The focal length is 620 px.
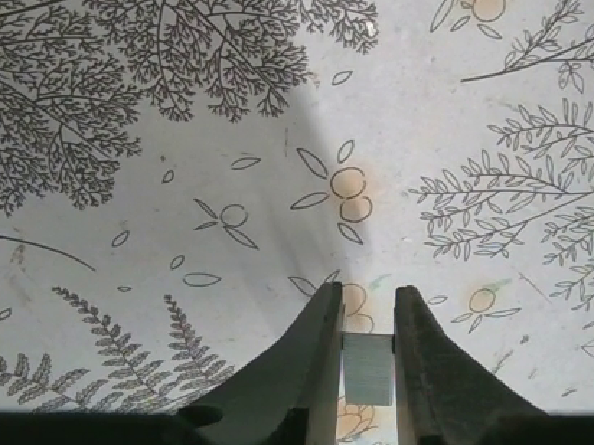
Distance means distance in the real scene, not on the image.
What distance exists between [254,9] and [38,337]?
0.105 meters

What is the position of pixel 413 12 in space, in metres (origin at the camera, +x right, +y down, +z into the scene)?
(0.029, -0.052, 0.149)

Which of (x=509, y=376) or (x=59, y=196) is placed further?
(x=509, y=376)

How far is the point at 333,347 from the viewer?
111 mm

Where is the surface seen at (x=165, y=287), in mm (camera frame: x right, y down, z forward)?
(-35, 18, 175)

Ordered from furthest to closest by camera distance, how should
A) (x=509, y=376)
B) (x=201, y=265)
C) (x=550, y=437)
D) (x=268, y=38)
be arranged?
1. (x=509, y=376)
2. (x=201, y=265)
3. (x=268, y=38)
4. (x=550, y=437)

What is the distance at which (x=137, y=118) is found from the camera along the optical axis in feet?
0.510

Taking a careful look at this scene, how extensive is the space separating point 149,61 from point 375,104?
56mm

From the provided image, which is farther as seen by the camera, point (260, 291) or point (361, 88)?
point (260, 291)

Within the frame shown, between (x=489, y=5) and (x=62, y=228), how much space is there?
122 millimetres

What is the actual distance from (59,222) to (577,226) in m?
0.144

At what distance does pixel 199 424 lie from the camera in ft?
0.226

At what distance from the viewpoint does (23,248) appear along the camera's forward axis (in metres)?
0.167

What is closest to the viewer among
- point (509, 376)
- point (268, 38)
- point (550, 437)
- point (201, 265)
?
point (550, 437)

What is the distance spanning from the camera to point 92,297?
174 mm

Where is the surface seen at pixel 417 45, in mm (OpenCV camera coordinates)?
(30, -45, 153)

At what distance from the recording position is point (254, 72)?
0.153m

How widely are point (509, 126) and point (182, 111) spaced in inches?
3.38

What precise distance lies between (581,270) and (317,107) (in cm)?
9.9

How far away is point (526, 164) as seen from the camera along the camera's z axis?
0.553ft

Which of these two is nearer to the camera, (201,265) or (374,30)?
(374,30)

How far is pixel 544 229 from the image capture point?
0.178 m

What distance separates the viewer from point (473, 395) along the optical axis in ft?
0.254
